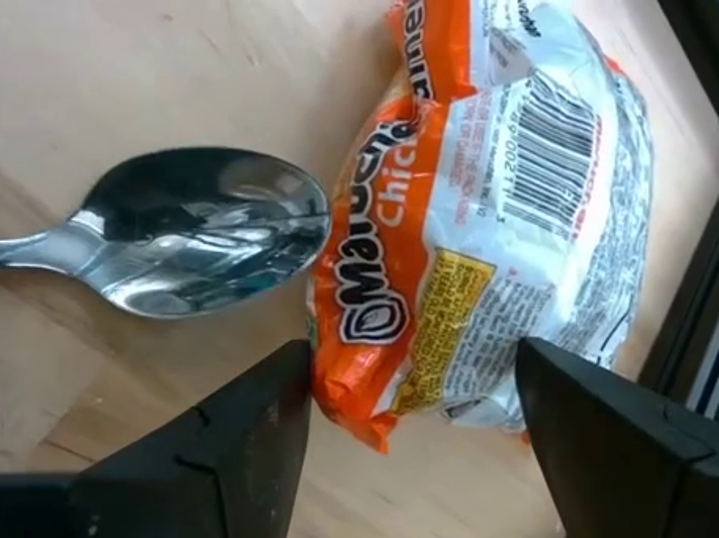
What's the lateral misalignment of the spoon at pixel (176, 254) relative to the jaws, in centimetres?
4.8 left

